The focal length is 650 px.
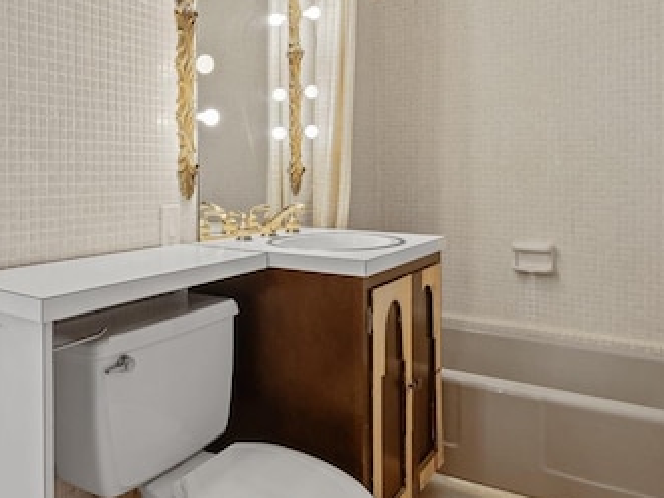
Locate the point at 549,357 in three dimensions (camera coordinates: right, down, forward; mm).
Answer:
(872, 434, 2927)

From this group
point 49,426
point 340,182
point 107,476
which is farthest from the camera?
point 340,182

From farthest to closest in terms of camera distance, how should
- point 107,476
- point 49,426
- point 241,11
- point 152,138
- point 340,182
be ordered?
point 340,182, point 241,11, point 152,138, point 107,476, point 49,426

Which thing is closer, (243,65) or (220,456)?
(220,456)

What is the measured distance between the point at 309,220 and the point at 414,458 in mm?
1006

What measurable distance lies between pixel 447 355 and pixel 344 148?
3.48 feet

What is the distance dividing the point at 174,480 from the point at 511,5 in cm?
249

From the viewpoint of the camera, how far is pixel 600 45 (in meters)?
2.85

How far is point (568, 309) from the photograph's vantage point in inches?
120

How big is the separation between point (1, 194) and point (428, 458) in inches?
62.1

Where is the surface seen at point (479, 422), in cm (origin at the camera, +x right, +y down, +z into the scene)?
(48, 58, 241)

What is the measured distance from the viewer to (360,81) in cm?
315

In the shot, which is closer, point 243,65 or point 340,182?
point 243,65

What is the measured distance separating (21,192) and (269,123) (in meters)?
1.15

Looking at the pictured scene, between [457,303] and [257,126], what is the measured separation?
56.4 inches

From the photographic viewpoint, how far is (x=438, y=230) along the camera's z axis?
327 centimetres

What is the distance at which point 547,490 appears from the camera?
92.5 inches

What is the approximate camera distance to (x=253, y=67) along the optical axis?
2293 millimetres

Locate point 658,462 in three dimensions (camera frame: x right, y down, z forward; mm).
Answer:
(952, 625, 2212)

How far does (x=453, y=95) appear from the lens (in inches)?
124

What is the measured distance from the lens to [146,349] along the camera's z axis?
1430mm

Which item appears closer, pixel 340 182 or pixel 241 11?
pixel 241 11

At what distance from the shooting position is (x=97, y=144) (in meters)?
1.64
